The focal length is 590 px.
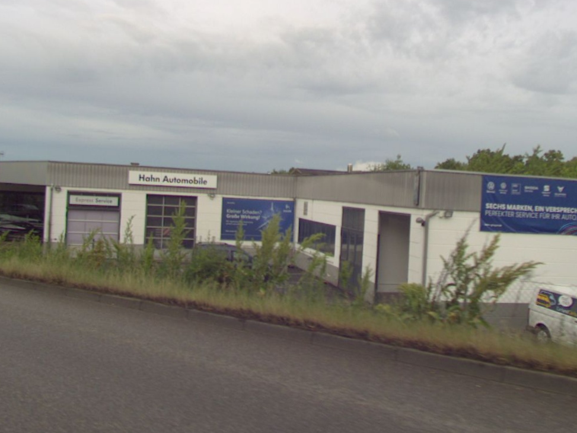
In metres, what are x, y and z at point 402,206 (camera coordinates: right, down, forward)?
(4.30, -0.37, 22.40)

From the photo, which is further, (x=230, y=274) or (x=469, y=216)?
(x=469, y=216)

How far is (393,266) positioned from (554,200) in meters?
7.02

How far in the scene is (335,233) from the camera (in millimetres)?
29849

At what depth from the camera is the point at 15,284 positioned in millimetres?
10532

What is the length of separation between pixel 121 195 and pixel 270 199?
901 cm

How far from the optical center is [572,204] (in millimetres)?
22243

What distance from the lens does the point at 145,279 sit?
9442mm

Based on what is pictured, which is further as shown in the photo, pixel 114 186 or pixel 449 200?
pixel 114 186

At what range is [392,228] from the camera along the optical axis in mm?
25768

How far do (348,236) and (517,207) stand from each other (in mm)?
8577

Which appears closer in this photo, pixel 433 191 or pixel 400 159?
pixel 433 191

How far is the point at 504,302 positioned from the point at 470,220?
3.24 meters

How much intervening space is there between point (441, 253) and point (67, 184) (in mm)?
22601

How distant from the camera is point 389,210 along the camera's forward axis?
23.7 m

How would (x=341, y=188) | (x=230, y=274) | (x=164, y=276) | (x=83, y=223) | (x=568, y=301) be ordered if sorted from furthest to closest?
1. (x=83, y=223)
2. (x=341, y=188)
3. (x=568, y=301)
4. (x=164, y=276)
5. (x=230, y=274)

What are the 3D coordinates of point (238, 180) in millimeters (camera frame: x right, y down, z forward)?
(-3110, -2166, 36532)

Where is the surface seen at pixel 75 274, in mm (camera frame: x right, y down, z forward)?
(-3586, 947, 9931)

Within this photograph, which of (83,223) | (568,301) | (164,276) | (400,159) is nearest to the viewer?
(164,276)

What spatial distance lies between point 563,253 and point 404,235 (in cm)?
632

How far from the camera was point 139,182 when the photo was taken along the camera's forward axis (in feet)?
115

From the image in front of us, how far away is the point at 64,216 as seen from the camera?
34169 mm

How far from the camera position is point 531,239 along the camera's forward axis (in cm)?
2198
